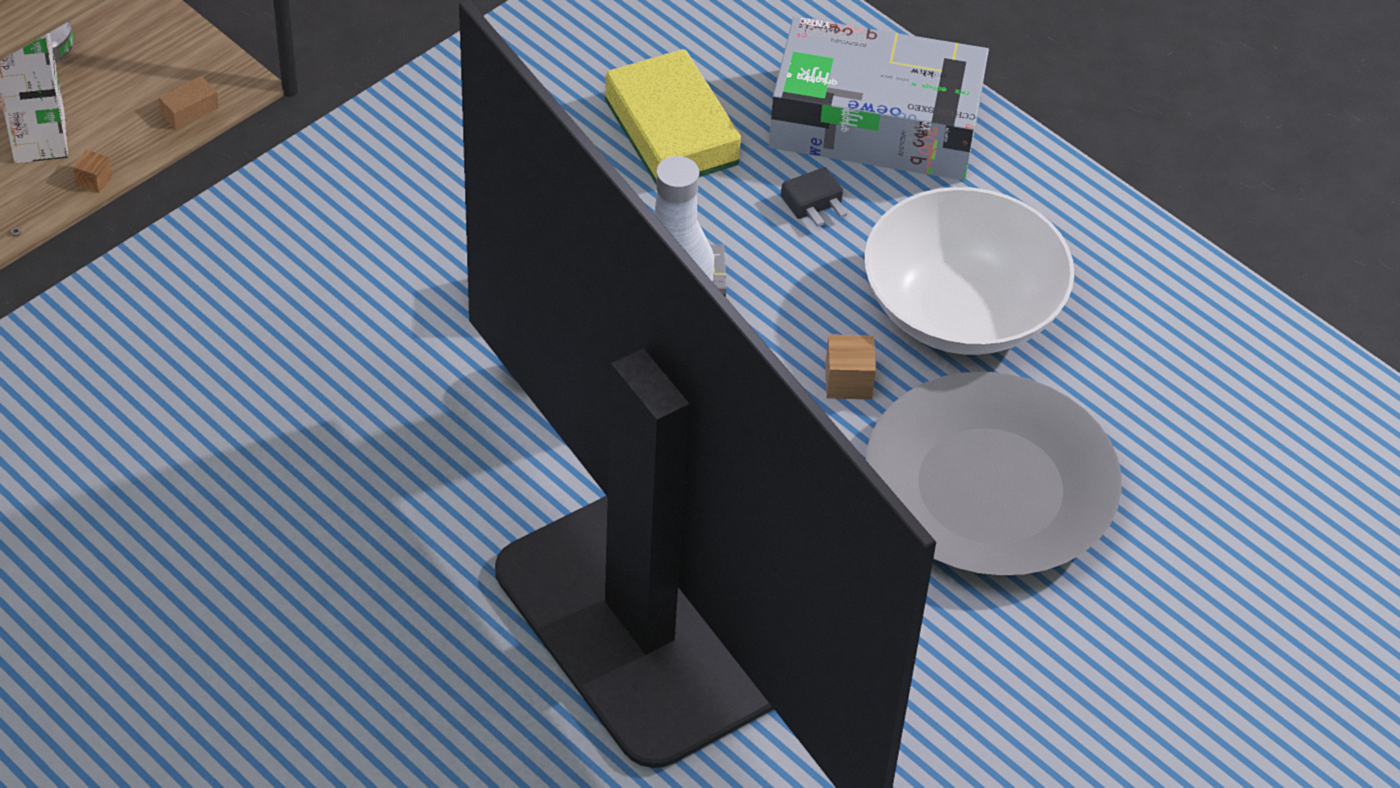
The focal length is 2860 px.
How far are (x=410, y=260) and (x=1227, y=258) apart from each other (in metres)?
0.662

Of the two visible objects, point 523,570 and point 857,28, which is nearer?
point 523,570

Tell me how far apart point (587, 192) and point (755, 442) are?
20.4 cm

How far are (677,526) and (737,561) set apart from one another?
7.0cm

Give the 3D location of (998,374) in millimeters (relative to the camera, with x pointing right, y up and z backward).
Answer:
(231, 15, -2213)

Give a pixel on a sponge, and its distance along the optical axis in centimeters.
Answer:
[672,114], 235.9 centimeters

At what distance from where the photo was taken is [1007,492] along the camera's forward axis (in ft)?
7.097

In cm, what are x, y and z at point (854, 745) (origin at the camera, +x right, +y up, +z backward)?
(10.0, -22.8, -185.4)

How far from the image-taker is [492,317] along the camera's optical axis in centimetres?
211.1

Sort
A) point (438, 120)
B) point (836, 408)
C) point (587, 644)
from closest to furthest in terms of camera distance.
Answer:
1. point (587, 644)
2. point (836, 408)
3. point (438, 120)

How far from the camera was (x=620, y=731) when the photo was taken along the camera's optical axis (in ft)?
6.586

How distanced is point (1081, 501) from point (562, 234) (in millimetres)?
483

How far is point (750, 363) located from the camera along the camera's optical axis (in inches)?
68.62

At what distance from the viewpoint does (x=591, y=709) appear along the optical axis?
6.651 ft

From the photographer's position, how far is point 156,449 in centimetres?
216.0

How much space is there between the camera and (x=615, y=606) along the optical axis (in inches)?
81.14

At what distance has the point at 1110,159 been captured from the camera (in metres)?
3.486

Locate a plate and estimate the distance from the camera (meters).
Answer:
[998,471], 2.175 meters

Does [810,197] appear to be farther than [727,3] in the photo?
No
